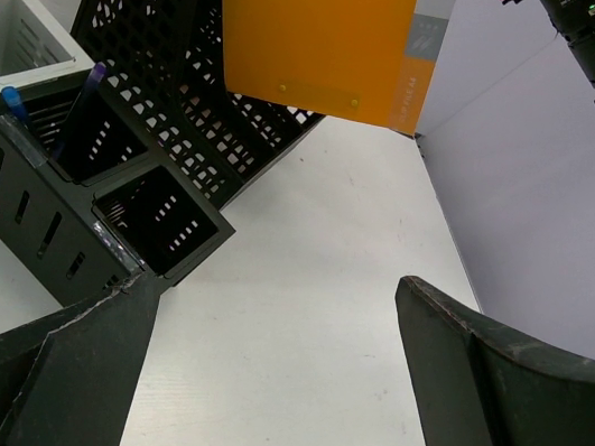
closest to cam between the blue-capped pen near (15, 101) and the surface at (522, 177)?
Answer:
the blue-capped pen near (15, 101)
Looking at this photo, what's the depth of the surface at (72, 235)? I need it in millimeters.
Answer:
326 millimeters
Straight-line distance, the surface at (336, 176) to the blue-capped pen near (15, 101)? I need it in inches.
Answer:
21.0 inches
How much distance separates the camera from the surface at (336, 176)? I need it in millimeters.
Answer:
772 millimeters
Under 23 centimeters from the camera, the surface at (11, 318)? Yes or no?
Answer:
no
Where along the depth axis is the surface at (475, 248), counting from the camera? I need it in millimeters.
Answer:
955 millimeters
